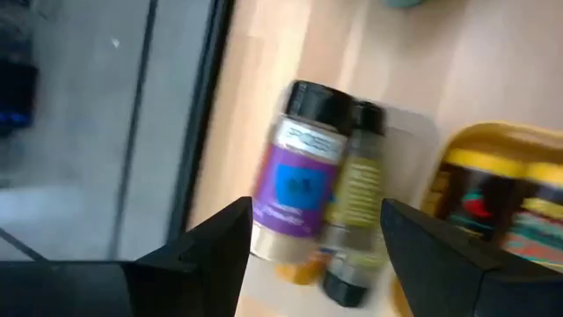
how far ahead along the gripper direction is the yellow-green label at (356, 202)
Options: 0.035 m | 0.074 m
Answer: 0.074 m
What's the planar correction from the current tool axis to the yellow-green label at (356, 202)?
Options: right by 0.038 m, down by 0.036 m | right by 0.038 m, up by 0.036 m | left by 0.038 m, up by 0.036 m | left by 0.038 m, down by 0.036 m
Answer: right by 0.038 m, down by 0.036 m
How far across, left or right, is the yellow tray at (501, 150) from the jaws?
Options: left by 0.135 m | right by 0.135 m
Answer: right by 0.135 m
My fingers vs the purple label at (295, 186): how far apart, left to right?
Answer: left by 0.004 m
